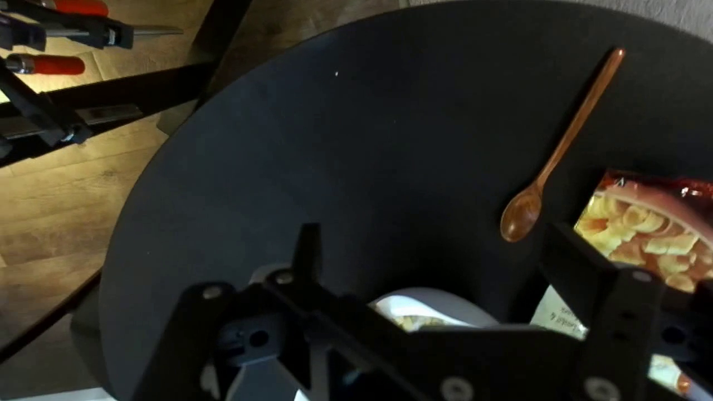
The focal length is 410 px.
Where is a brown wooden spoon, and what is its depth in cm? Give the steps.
Pixel: (565, 141)
Endpoints: (506, 240), (609, 52)
Apparent span = sqrt((609 - 506)^2 + (240 - 52)^2) = 214 px
True span ≈ 22.5 cm
Distance from the camera = focal length * true span / apparent span = 410 * 22.5 / 214 = 43.1 cm
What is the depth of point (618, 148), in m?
0.454
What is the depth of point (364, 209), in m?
0.501
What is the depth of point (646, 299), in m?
0.104
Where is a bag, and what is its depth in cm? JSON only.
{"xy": [649, 225], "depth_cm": 44.7}
